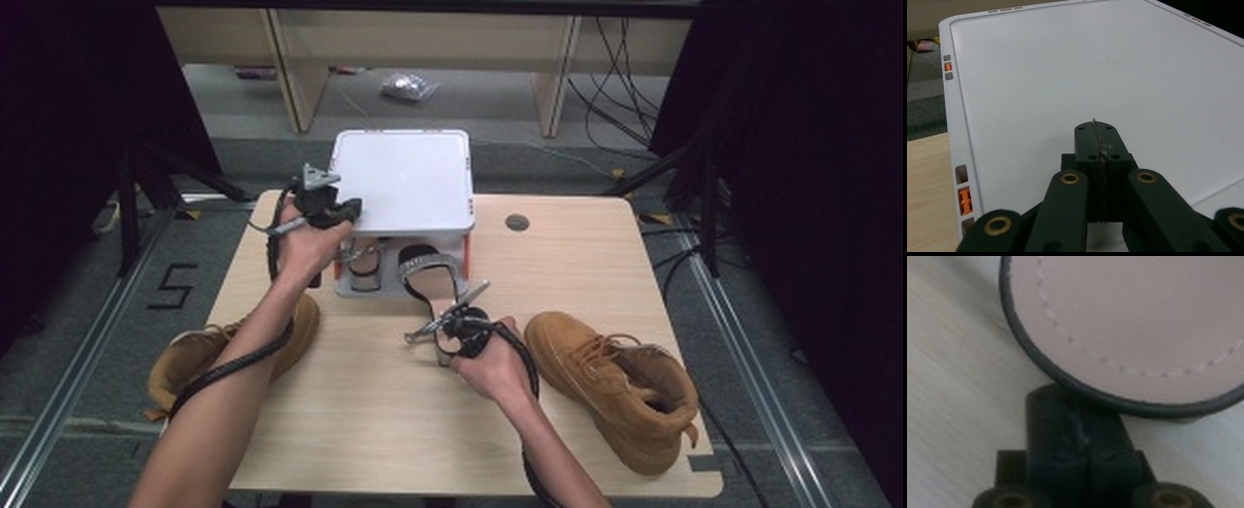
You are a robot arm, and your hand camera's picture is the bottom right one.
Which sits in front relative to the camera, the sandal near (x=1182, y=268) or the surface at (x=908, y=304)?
the sandal near (x=1182, y=268)

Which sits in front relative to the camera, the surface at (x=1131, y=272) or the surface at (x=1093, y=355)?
the surface at (x=1093, y=355)

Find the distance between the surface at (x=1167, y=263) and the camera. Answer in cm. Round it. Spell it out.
eleven centimetres

